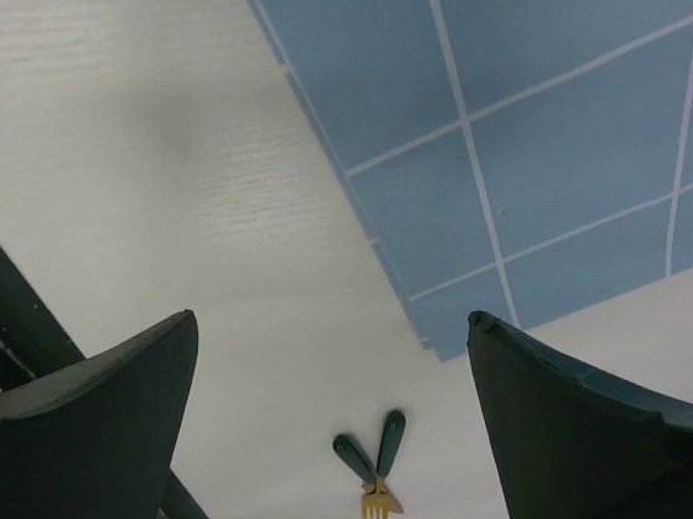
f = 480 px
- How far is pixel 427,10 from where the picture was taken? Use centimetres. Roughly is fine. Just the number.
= 14
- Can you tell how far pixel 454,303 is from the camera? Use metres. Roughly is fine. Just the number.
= 0.24
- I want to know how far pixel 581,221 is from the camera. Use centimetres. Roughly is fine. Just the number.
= 22
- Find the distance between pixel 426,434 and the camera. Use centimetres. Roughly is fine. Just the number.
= 34
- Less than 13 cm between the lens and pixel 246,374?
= nope
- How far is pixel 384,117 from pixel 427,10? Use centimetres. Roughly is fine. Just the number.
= 3
